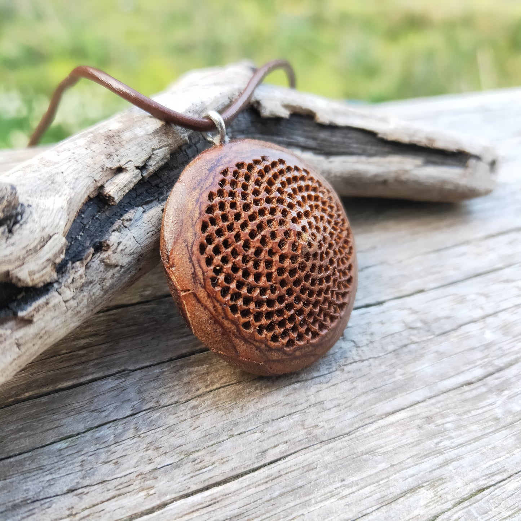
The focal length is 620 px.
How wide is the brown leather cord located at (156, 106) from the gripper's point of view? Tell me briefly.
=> 0.3 centimetres, roughly.
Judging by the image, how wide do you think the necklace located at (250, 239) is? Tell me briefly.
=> Approximately 3.6 centimetres.
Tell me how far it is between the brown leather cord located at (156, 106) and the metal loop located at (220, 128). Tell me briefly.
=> approx 1.3 centimetres
